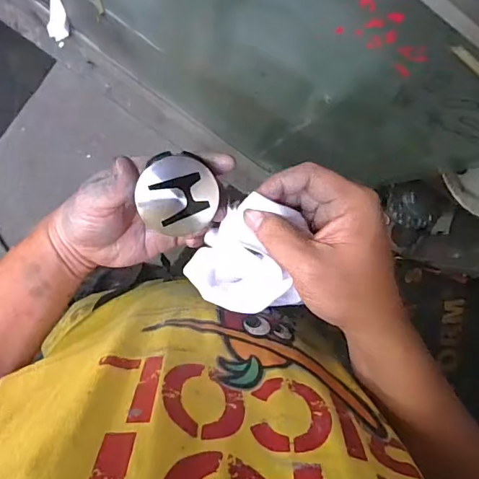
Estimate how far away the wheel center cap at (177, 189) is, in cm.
31.1
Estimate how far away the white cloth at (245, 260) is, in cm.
33.8
